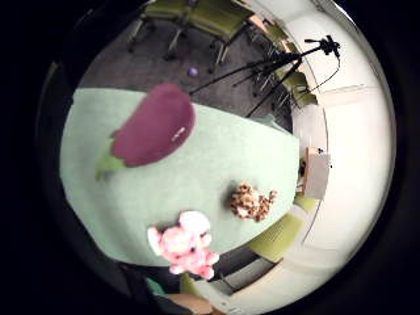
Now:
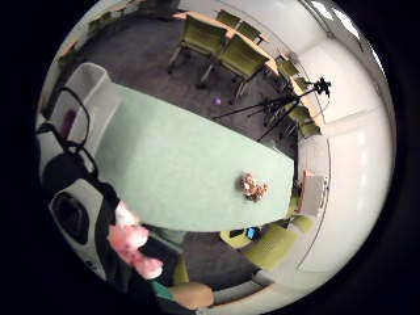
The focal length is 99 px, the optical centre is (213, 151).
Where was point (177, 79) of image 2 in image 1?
[140, 56]
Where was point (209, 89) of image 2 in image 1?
[181, 60]
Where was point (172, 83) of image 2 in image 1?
[134, 61]
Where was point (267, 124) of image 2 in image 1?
[256, 93]
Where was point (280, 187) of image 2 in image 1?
[286, 178]
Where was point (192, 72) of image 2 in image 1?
[158, 45]
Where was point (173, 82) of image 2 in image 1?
[135, 60]
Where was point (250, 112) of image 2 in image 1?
[235, 80]
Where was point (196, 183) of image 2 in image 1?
[142, 227]
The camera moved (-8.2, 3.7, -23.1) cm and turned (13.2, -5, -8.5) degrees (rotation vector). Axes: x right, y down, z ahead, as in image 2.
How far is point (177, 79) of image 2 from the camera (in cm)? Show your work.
Same point in image 1: (140, 56)
Lens distortion: too large to triangulate
Estimated depth ≈ 108.3 cm
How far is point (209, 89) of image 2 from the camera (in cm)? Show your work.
Same point in image 1: (181, 60)
Lens distortion: too large to triangulate
Estimated depth ≈ 125.5 cm
